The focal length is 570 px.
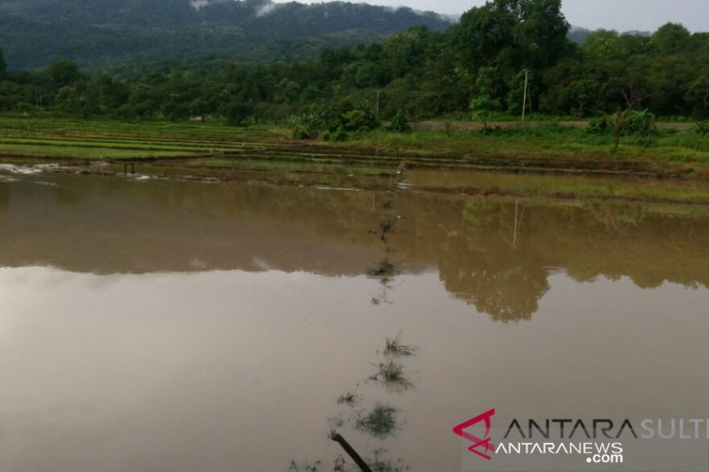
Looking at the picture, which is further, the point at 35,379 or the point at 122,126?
the point at 122,126

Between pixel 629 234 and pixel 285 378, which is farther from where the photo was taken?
pixel 629 234

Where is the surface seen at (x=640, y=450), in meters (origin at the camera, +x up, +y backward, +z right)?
(-1.68, -4.49, 2.24)

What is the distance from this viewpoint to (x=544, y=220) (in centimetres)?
1371

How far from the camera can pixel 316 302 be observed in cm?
774

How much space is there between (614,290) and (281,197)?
951cm

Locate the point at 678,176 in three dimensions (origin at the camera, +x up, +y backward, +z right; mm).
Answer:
(2317, -22391, 12641)

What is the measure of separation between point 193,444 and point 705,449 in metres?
4.01

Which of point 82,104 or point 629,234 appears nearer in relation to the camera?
point 629,234

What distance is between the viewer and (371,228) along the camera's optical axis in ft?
40.9

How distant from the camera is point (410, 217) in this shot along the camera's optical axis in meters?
13.8

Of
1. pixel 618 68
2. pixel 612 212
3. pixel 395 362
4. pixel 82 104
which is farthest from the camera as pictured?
pixel 82 104

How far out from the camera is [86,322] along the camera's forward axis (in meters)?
6.68

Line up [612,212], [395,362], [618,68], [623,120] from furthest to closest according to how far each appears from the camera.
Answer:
[618,68] > [623,120] > [612,212] > [395,362]

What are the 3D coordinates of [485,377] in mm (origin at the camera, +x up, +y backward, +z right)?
(-1391, -5629, 1282)

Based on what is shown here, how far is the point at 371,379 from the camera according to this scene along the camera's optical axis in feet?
18.2

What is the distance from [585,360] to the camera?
611 centimetres

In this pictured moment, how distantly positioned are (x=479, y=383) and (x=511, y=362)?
0.68 metres

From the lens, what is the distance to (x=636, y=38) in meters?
54.8

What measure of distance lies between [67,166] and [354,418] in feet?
64.5

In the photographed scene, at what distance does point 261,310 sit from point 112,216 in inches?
269

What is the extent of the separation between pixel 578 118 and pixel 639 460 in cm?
3089

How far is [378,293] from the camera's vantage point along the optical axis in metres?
8.21
